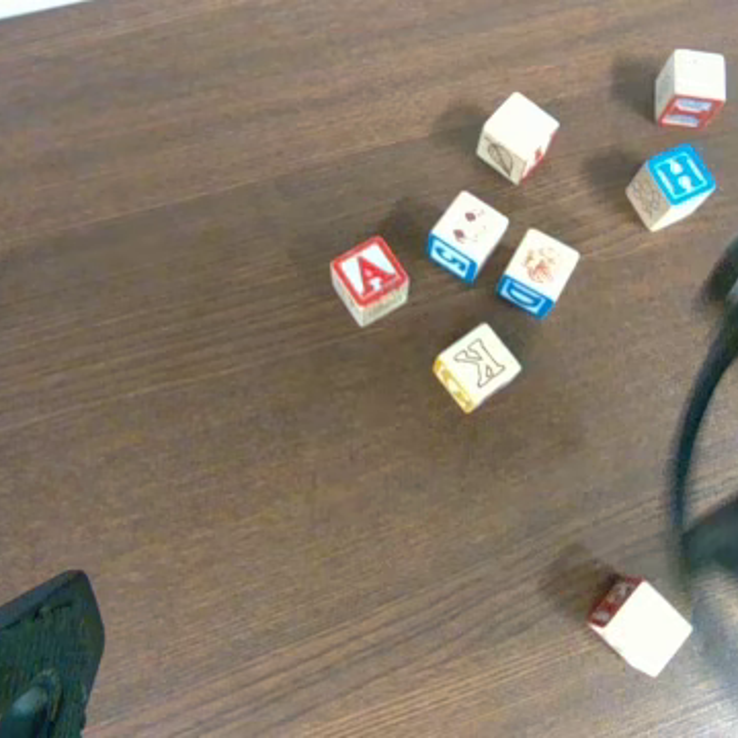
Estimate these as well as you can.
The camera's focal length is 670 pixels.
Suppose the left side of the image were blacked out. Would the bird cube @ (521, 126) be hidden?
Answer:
no
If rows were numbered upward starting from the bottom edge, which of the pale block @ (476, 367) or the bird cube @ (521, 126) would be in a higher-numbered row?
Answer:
the bird cube
